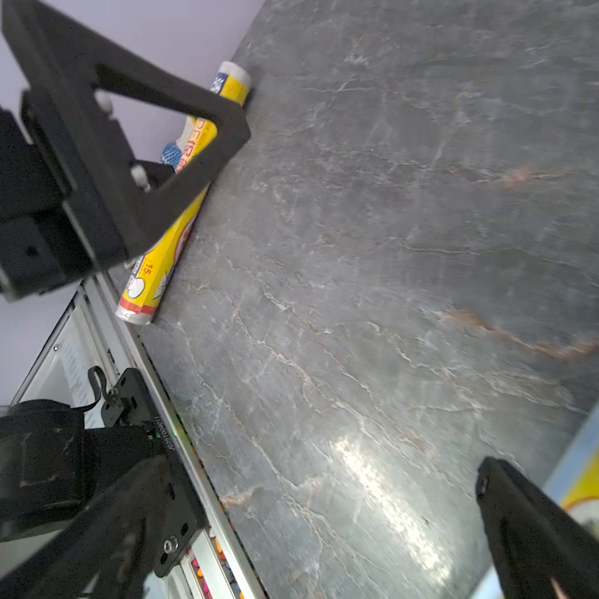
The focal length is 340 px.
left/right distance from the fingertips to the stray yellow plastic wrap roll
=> left 18.9 cm
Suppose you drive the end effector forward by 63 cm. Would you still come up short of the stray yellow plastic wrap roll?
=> no
